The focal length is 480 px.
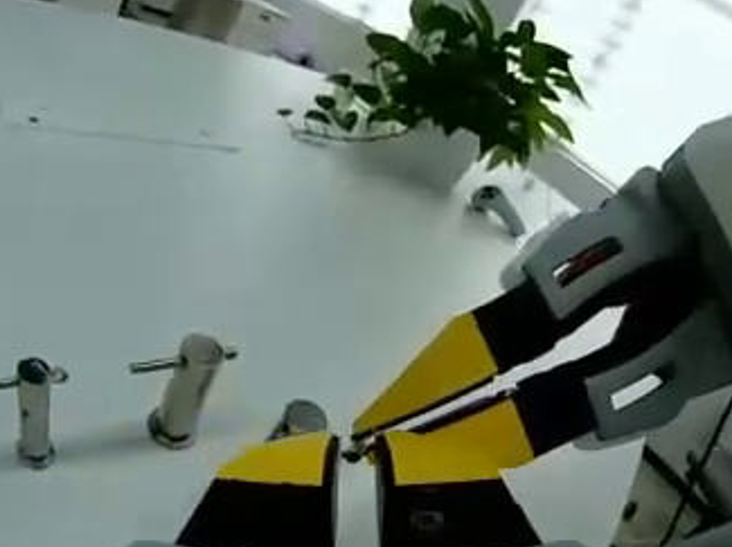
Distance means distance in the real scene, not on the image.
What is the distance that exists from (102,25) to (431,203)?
2.336 ft

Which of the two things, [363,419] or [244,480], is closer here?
[244,480]

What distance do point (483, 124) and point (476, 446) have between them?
736 mm

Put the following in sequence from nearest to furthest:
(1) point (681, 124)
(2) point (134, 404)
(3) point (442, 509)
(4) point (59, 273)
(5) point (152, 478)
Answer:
(3) point (442, 509)
(5) point (152, 478)
(2) point (134, 404)
(4) point (59, 273)
(1) point (681, 124)

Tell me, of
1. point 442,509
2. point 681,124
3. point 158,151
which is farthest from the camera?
point 681,124

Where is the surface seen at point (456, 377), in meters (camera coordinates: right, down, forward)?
(0.026, 0.030, 0.134)

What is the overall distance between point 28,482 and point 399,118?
29.21 inches

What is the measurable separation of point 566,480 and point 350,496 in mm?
211

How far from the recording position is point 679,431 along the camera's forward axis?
189.4cm

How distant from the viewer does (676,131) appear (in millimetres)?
1938

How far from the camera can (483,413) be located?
131 mm

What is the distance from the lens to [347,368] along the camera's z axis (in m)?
0.345

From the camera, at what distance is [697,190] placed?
11.6 cm

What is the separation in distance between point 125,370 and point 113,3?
118.70 inches

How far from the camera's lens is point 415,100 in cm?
77.5

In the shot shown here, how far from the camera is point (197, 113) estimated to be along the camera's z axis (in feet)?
1.947

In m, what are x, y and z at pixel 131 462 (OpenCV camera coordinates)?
(-0.111, 0.094, 0.198)

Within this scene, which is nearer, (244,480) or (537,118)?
(244,480)

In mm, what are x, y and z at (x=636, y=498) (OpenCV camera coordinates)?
(1173, 1008, 1671)

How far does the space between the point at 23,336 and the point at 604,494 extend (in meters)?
0.457

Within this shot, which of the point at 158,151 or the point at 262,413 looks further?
the point at 158,151

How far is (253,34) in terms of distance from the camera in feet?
10.122

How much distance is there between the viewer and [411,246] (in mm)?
596
